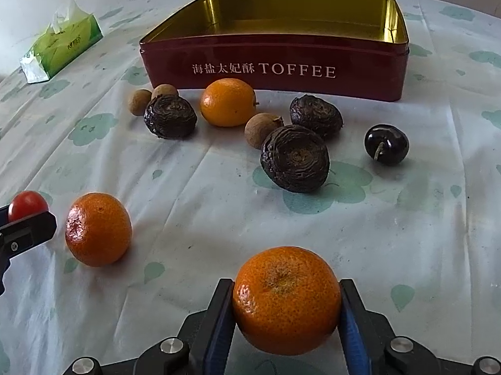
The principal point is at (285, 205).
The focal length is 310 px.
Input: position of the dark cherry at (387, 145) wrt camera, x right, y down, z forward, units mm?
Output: 59, -38, 171
